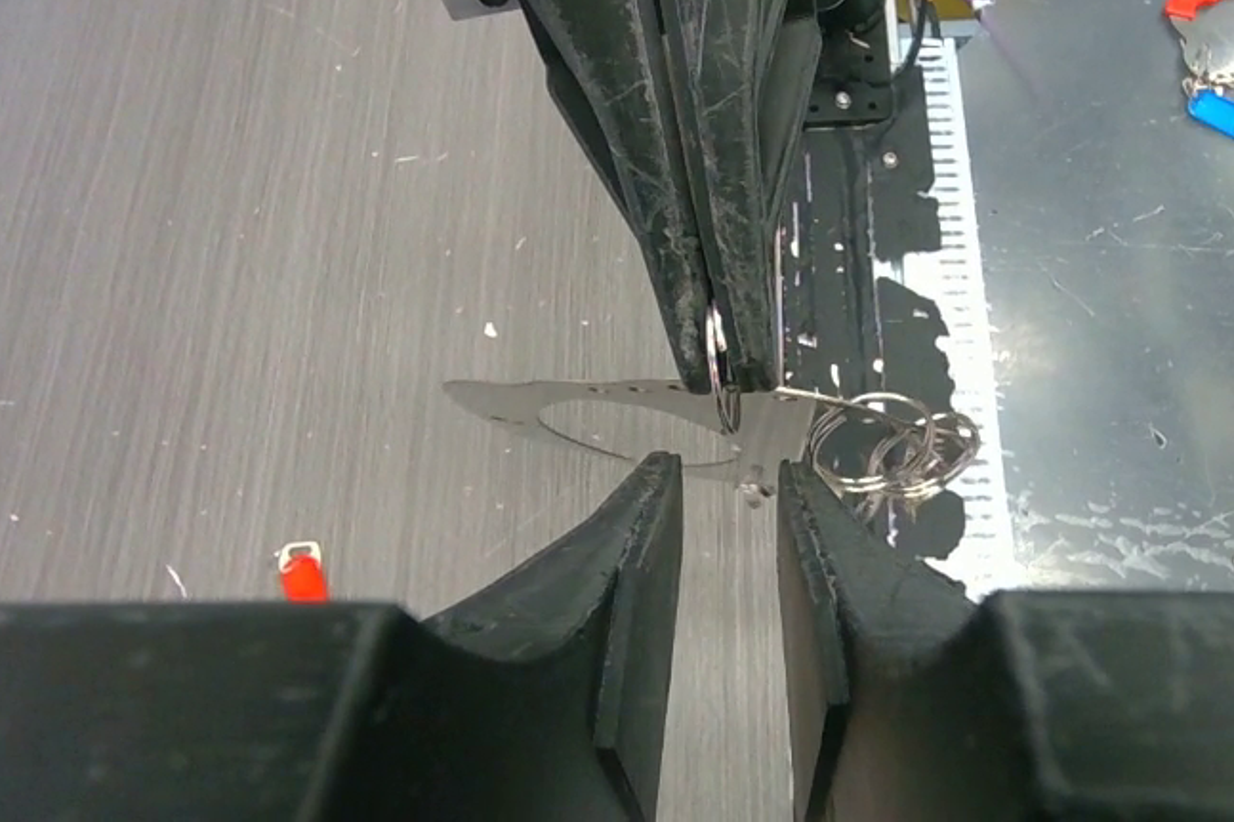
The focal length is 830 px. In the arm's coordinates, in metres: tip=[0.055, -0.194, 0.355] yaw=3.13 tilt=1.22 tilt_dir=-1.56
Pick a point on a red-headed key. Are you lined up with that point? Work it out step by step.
Red-headed key: pixel (302, 578)
Going straight down, the gripper lands at: (774, 606)
Error right in the picture ≈ -0.282 m
Error up in the picture ≈ 0.017 m
Picture right, in the arm's axes = (cos(yaw), sin(yaw)) = (cos(3.13), sin(3.13)) = (-1.000, 0.012)
Picture up, in the arm's axes = (-sin(yaw), cos(yaw)) = (-0.012, -1.000)
Move = error right · picture right + error up · picture up = -0.282 · (-1.000, 0.012) + 0.017 · (-0.012, -1.000) = (0.282, -0.020) m
New position = tip + move = (0.055, -0.194) + (0.282, -0.020) = (0.337, -0.214) m
Length of the move = √(0.282² + (-0.020)²) = 0.283 m
Lined up (within 0.02 m)? 0.283 ≥ 0.02, so no
